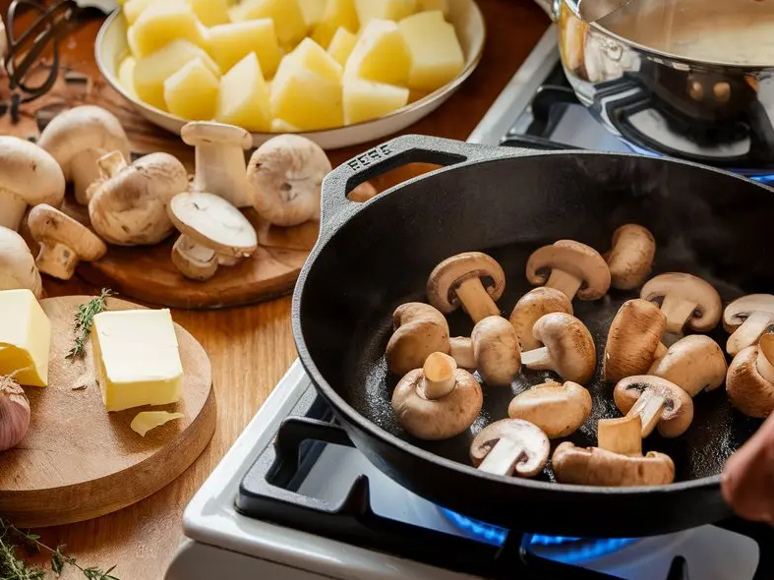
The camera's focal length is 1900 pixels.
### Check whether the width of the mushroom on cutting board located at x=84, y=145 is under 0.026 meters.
No

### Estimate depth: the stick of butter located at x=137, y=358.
Seen from the camera, the stick of butter located at x=137, y=358 lies at a depth of 0.965 meters.

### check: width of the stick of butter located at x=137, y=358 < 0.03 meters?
No

